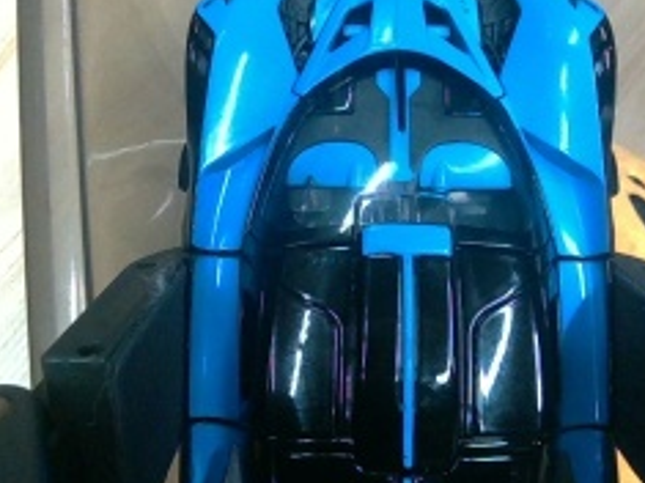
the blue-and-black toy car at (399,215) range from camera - 80 millimeters
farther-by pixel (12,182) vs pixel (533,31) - 151 millimeters
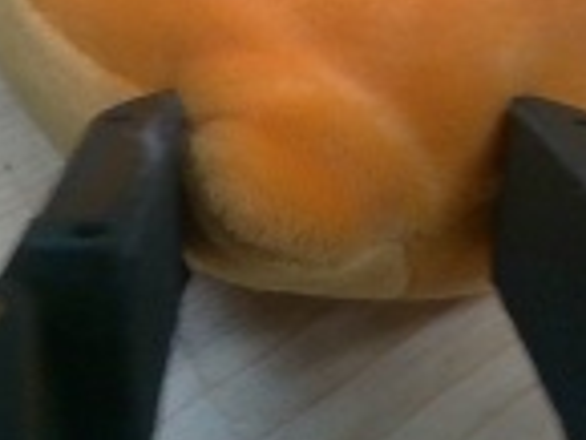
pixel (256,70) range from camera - 106 millimeters
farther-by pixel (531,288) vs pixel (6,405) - 32 millimeters
